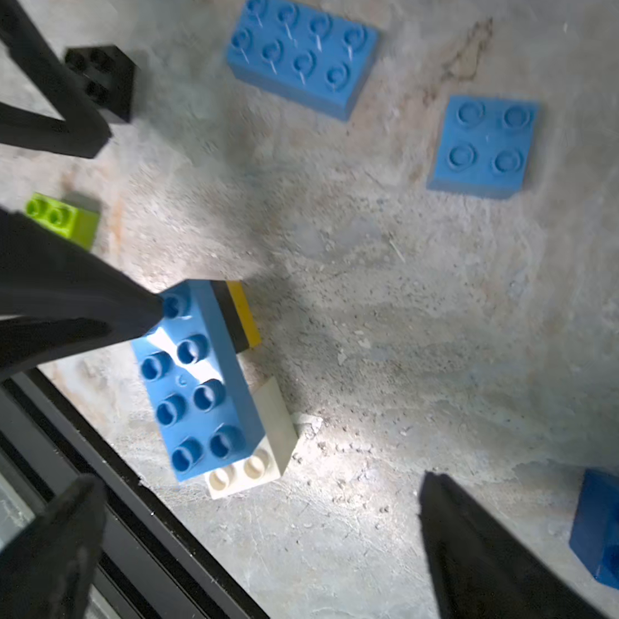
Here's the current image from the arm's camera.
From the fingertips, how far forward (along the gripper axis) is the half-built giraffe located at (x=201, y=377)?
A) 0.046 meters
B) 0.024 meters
A
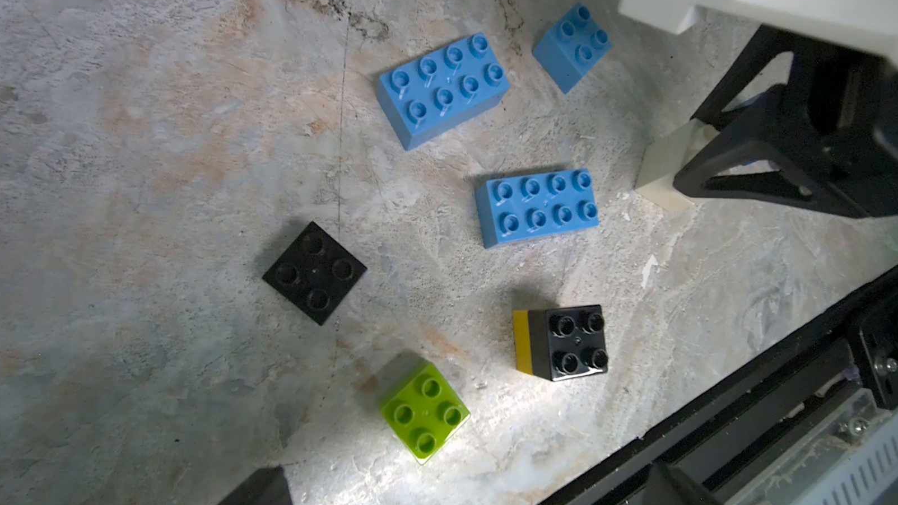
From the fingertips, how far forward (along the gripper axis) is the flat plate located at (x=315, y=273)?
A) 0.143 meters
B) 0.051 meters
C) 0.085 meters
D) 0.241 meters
C
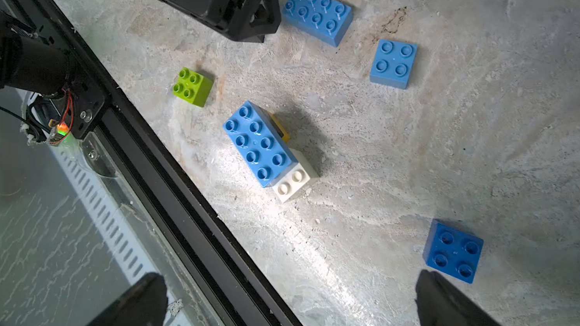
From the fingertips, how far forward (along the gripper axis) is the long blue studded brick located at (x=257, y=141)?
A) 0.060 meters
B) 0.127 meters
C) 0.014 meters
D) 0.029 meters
B
